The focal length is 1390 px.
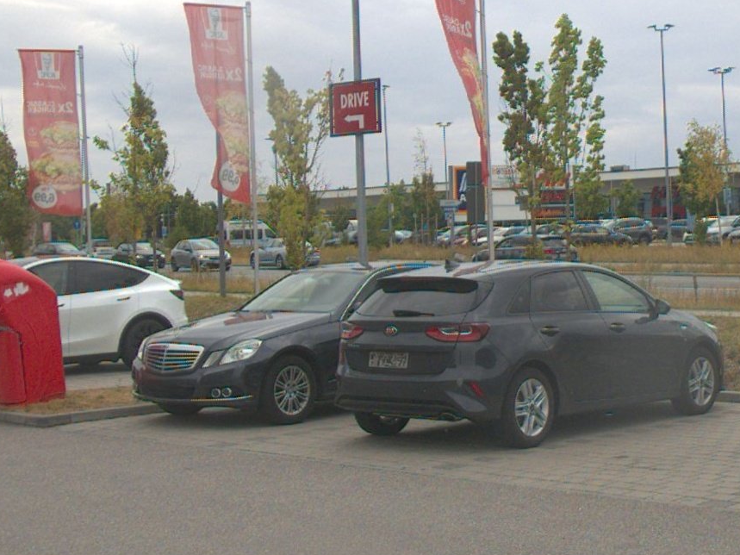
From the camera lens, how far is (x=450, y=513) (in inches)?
334

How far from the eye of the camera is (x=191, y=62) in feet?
94.5

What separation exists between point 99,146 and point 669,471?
2340 centimetres

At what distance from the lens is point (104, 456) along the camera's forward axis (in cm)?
1171

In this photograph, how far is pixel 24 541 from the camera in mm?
8146

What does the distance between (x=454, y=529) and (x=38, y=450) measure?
5412mm

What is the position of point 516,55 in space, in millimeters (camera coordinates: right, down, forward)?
(3509, -5061, 33079)

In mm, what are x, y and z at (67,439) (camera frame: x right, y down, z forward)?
(-2725, 1391, 13051)

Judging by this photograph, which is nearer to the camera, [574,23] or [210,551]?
[210,551]

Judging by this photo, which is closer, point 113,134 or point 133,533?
point 133,533

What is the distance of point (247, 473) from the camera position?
10480 millimetres

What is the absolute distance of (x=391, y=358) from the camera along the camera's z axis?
11516mm

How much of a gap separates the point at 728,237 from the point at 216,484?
48.2 m

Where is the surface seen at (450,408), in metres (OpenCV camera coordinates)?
(0.63, 0.97, 10.91)

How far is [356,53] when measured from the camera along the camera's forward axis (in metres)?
17.9

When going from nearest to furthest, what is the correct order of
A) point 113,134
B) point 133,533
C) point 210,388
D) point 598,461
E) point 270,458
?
point 133,533
point 598,461
point 270,458
point 210,388
point 113,134

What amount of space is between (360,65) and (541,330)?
7.52 meters

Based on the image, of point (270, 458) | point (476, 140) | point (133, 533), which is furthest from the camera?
point (476, 140)

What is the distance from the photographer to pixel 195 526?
27.6ft

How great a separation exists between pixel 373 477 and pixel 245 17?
2080 cm

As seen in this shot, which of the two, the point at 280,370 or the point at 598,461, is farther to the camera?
the point at 280,370

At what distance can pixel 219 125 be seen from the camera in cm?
2861

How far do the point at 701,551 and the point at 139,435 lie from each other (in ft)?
23.0
